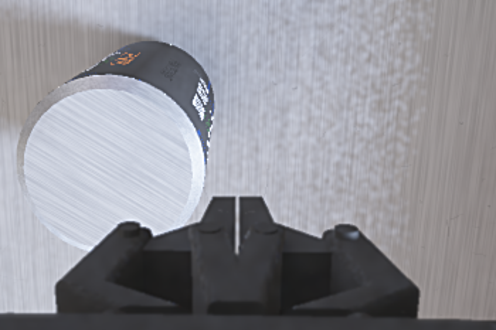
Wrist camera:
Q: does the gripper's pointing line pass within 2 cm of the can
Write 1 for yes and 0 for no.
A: 0
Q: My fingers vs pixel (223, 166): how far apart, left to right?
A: 0.9 cm to the left
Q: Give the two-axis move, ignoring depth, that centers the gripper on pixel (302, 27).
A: 3.3 cm to the right and 3.2 cm up
